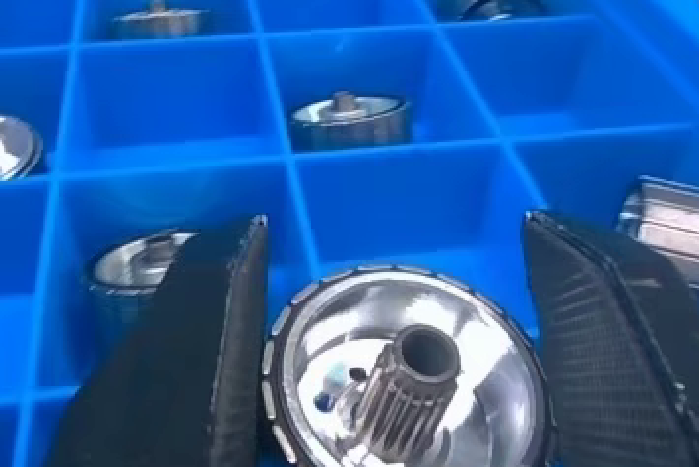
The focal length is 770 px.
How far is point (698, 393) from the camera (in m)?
0.068
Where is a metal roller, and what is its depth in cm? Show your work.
Position in the image: (404, 391)
Edges: (267, 431), (553, 436)
Span in pixels = sqrt((553 - 267)^2 + (436 - 431)^2) = 286 px
Actual span ≈ 3.6 cm
Distance from the camera = focal length * actual span / span in pixels = 770 * 3.6 / 286 = 9.7 cm
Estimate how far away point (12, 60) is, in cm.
20.7
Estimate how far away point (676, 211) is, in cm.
17.4
